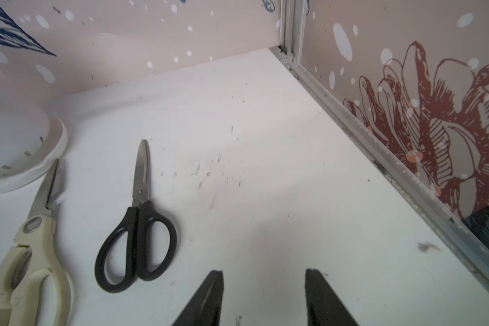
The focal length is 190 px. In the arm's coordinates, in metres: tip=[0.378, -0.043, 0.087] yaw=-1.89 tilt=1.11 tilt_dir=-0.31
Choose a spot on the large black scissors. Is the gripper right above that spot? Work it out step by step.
Large black scissors: pixel (142, 215)
Spot straight below the gripper: (261, 297)
Error right in the picture ≈ -0.117 m
Error up in the picture ≈ 0.061 m
Picture right, in the arm's axes = (cos(yaw), sin(yaw)) = (cos(-1.89), sin(-1.89)) = (-0.314, -0.949)
Picture up, in the arm's axes = (-sin(yaw), cos(yaw)) = (0.949, -0.314)
Move = error right · picture right + error up · picture up = -0.117 · (-0.314, -0.949) + 0.061 · (0.949, -0.314) = (0.095, 0.092) m
New position = tip + move = (0.378, -0.043) + (0.095, 0.092) = (0.473, 0.049) m
Length of the move = √(0.095² + 0.092²) = 0.132 m
Lined up (within 0.02 m)? 0.132 ≥ 0.02, so no
